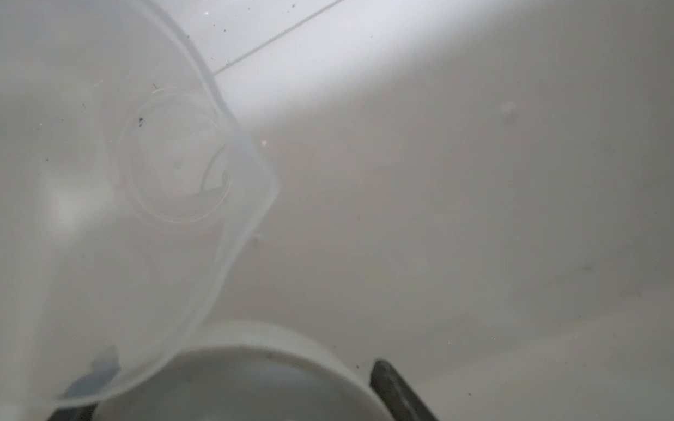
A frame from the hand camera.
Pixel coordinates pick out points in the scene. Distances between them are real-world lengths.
How far are pixel 98,183 and pixel 404,27 from each other? About 14.4 cm.
What's the distance to pixel 404,27 from the camera position? About 15.1 cm.
Say the depth of pixel 206,6. About 13.3 cm.
